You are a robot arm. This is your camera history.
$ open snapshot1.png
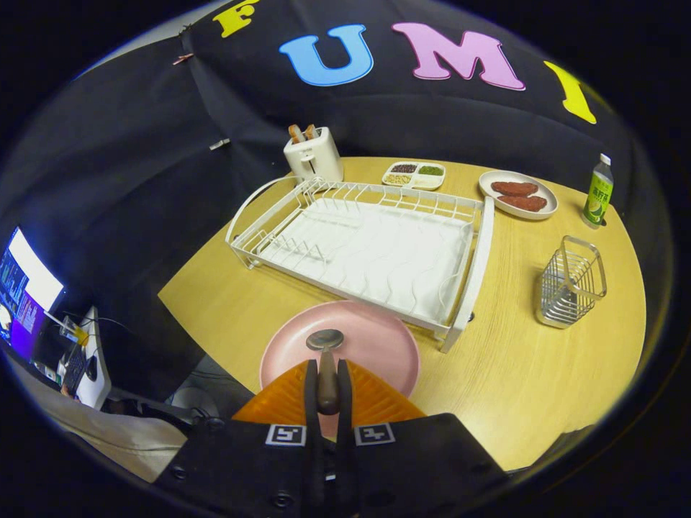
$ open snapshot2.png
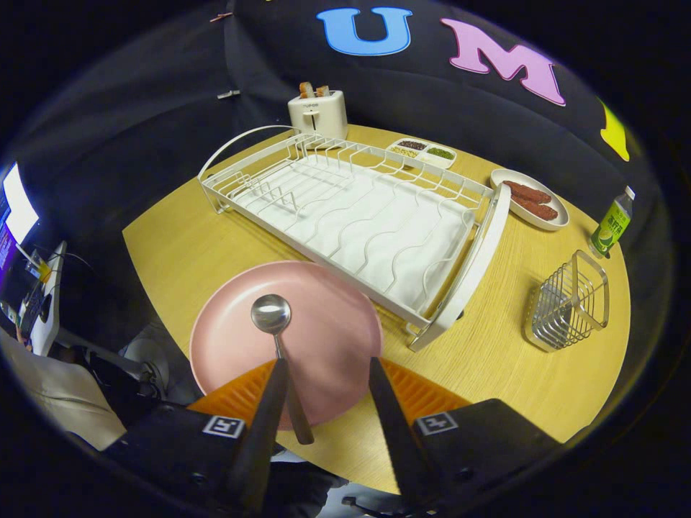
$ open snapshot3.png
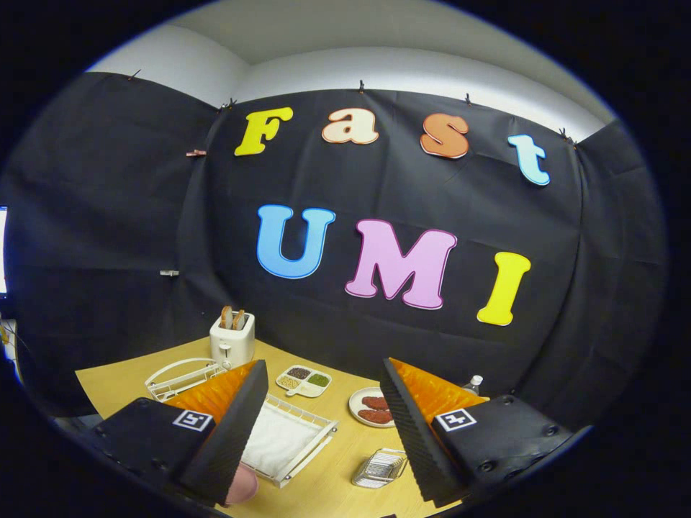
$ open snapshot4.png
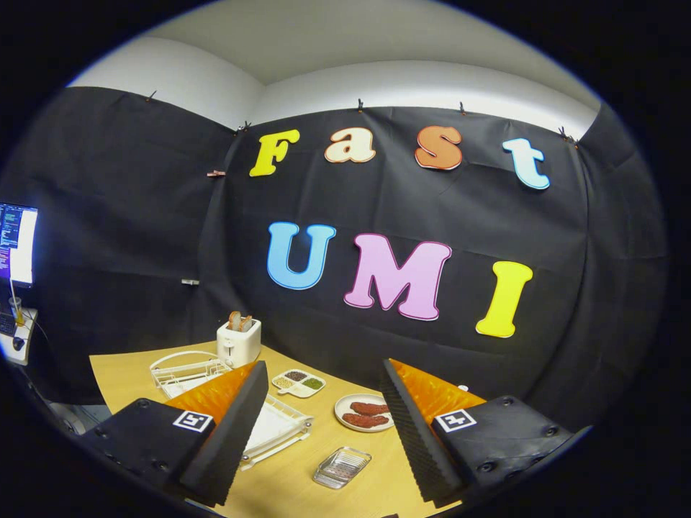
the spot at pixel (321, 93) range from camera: 43 inches.
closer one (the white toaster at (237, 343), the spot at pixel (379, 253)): The white toaster at (237, 343).
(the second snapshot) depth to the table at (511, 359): 7 inches.
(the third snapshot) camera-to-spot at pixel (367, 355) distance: 32 inches.
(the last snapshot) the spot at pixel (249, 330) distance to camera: 29 inches.
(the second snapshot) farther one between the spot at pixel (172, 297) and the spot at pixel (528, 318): The spot at pixel (172, 297).
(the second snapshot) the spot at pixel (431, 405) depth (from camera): 3 inches.
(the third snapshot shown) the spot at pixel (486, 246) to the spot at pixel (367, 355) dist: 25 inches.
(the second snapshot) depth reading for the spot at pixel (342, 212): 14 inches.
